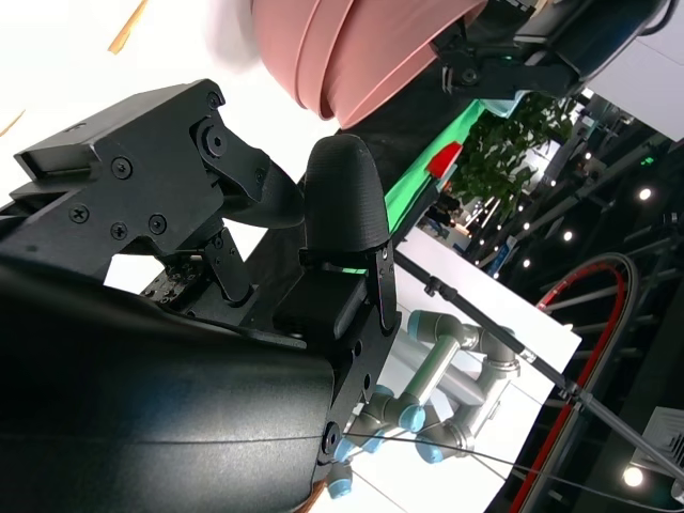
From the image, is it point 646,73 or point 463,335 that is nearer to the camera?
point 463,335

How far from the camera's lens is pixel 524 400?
1.74 meters

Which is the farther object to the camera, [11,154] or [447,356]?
[447,356]

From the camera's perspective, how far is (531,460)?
316.7 centimetres

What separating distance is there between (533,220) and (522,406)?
3.33 metres

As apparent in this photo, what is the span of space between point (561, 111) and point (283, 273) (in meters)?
3.04

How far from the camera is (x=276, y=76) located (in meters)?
0.30

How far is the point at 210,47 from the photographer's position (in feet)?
0.86

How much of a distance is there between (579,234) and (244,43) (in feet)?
15.92

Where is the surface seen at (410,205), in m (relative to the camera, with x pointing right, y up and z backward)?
(0.172, 0.142, -1.110)

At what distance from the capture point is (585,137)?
430.1 centimetres

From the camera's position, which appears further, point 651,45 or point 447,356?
point 651,45

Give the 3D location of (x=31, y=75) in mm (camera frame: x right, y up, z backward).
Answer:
(-133, 78, -176)

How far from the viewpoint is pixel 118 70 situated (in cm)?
21.3

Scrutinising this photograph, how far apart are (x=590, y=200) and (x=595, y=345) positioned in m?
1.76

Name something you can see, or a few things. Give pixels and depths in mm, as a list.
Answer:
- bowls (364, 44): 263 mm

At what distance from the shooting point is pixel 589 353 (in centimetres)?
347.3

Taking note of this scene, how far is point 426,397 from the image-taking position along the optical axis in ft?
4.17
